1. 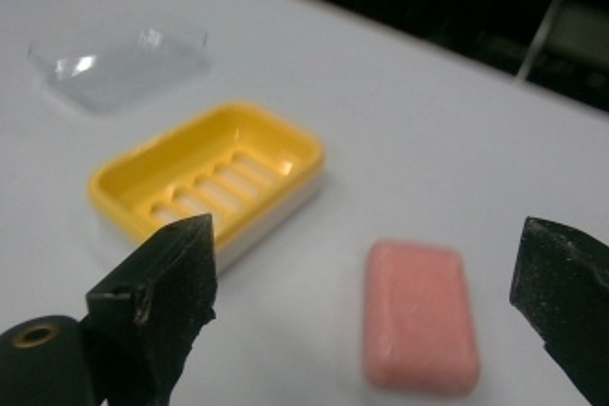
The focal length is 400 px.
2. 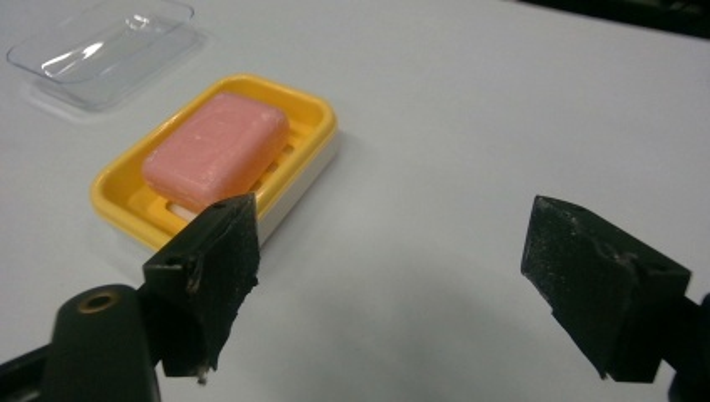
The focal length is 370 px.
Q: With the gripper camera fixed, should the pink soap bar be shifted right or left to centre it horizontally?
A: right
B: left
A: A
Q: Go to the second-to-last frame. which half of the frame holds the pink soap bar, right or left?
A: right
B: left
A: A
